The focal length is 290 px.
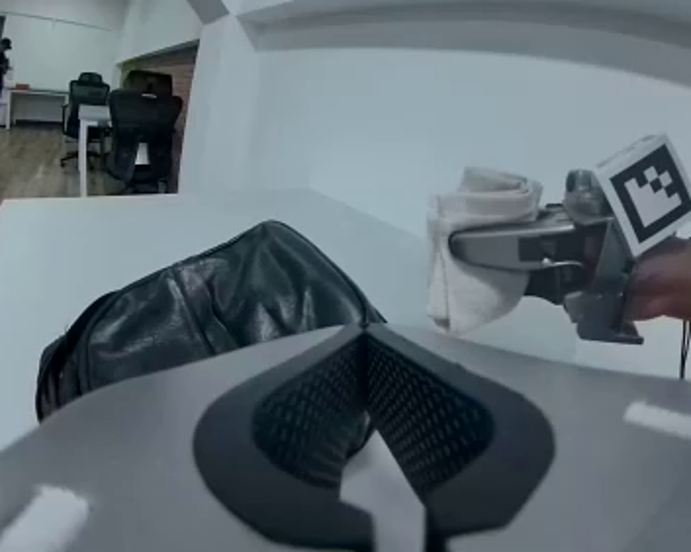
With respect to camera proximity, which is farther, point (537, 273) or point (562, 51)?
point (562, 51)

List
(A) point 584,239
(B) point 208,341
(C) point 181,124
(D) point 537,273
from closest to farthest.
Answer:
(A) point 584,239, (D) point 537,273, (B) point 208,341, (C) point 181,124

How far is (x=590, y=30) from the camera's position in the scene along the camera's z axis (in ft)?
1.359

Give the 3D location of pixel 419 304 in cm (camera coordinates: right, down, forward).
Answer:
(13.7, 5.6, 55.6)

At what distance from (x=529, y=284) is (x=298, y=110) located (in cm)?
118.5

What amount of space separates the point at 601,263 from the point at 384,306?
0.383 meters

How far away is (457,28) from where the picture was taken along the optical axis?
61.8 cm

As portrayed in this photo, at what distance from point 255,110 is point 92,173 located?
8.402 ft

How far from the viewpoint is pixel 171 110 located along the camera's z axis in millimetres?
1696

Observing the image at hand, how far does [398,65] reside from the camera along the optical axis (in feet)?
2.545

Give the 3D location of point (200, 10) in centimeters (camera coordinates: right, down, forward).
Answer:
(-86.3, -140.9, 112.3)

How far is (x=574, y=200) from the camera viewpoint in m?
0.198

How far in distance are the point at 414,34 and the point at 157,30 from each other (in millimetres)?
3100

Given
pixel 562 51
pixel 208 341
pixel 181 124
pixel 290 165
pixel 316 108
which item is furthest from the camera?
pixel 181 124

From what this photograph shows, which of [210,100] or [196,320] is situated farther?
[210,100]

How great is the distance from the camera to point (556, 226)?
0.192m

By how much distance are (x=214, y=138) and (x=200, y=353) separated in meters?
1.410

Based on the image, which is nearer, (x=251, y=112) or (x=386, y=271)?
(x=386, y=271)

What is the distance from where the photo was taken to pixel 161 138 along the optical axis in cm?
182.3

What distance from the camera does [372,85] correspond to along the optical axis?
85.7 cm

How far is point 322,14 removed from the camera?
2.954 ft

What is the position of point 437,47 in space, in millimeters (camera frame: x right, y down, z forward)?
(279, -665, 677)

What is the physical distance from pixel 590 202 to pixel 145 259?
1.988ft
